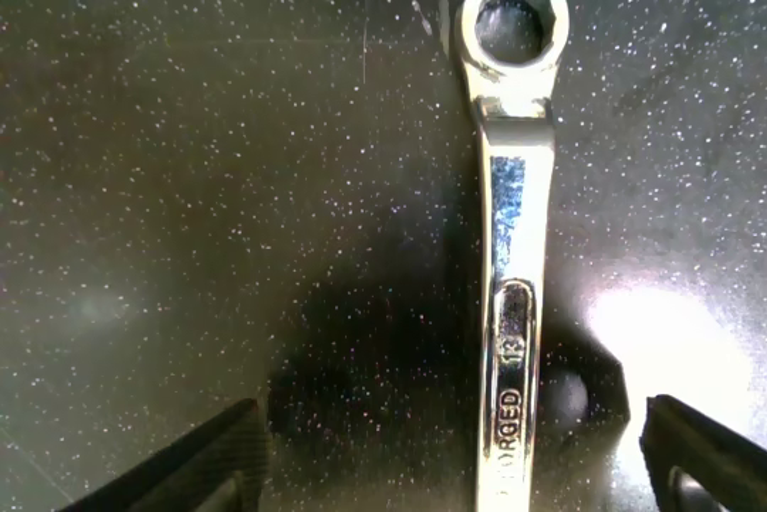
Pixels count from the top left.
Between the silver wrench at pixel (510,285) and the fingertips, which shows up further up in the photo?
the silver wrench at pixel (510,285)

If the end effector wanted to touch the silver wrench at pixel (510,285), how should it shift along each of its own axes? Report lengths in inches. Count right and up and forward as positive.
[0.5, 1.1, 0.6]

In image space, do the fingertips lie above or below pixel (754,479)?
above

